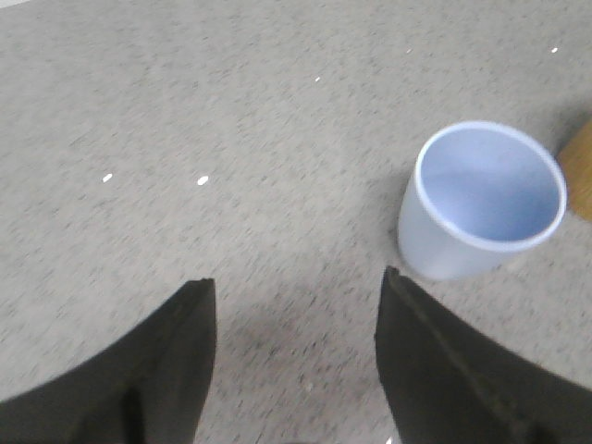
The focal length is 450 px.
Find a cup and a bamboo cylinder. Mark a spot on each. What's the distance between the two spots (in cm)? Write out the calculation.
Cup: at (486, 198), depth ≈ 29.8 cm
Bamboo cylinder: at (574, 157), depth ≈ 33.3 cm
Difference in the image plane ≈ 8.4 cm
Depth difference = 33.3 - 29.8 = 3.5 cm
Distance = sqrt(difference in the image plane^2 + depth difference^2) = sqrt(8.4^2 + 3.5^2) = 9.1 cm
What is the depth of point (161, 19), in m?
0.435
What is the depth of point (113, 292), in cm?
31.9
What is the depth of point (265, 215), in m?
0.347
